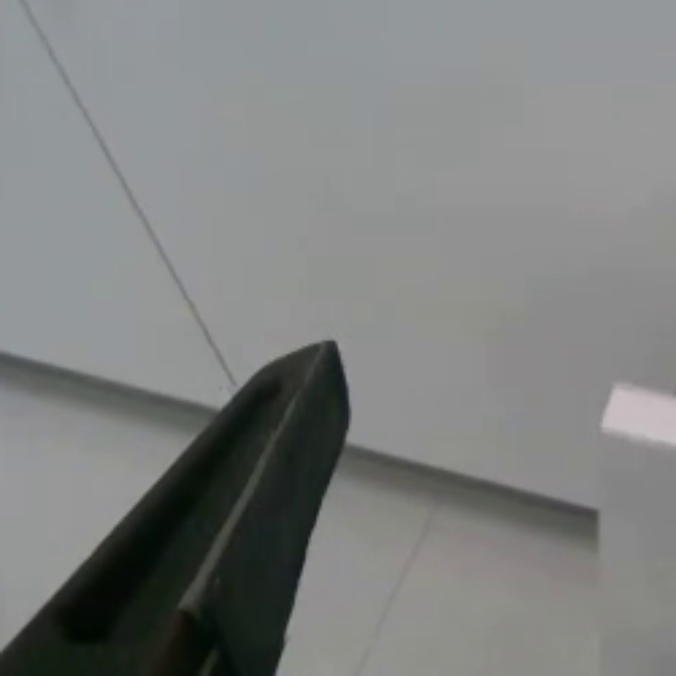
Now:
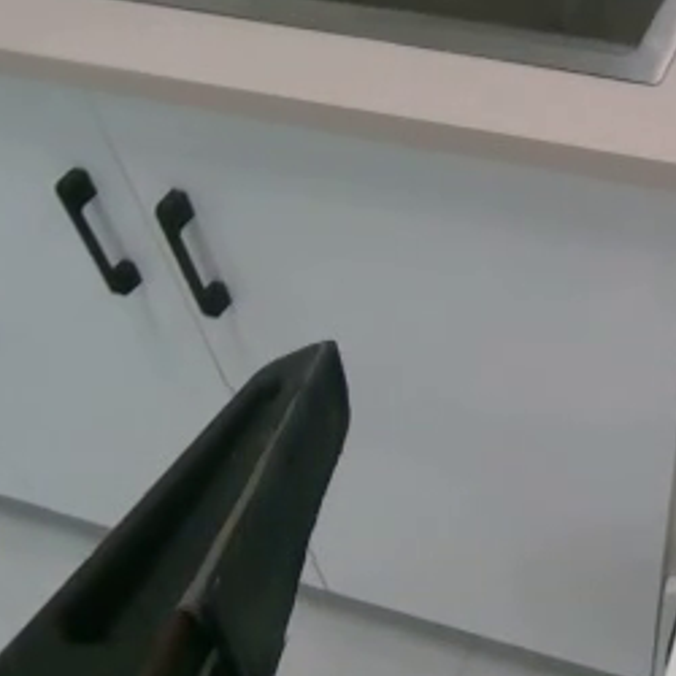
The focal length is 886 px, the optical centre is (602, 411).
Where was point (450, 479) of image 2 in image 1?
[387, 191]
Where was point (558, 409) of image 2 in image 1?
[536, 7]
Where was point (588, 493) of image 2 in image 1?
[586, 191]
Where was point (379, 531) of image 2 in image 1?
[306, 308]
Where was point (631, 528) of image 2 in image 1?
[651, 254]
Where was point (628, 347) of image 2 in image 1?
out of view
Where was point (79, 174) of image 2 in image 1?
out of view
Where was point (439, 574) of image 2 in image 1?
[390, 377]
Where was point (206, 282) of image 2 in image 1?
out of view
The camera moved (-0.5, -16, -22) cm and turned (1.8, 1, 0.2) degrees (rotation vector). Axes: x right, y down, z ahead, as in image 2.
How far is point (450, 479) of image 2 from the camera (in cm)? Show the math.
Same point in image 1: (387, 191)
Lens distortion: small
With the camera's turn undone = (387, 191) rotated by (-1.8, -1, -0.2) degrees = (371, 220)
Parallax in y = 220 - 479 = -259 px
Pixels from centre = 220 - 411 = -191 px
Depth = (focal length * move down - pixels from centre * move ahead) / parallax = (886 * (-16) - (-191) * (-22)) / (-259) = (-14176 - 4202) / (-259) = -18378 / (-259) = 71.0 cm
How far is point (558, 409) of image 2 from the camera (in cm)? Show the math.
Same point in image 1: (536, 7)
Lens distortion: small
With the camera's turn undone = (536, 7) rotated by (-1.8, -1, -0.2) degrees = (520, 40)
Parallax in y = 40 - 409 = -369 px
Pixels from centre = 40 - 411 = -371 px
Depth = (focal length * move down - pixels from centre * move ahead) / parallax = (886 * (-16) - (-371) * (-22)) / (-369) = (-14176 - 8162) / (-369) = -22338 / (-369) = 60.5 cm
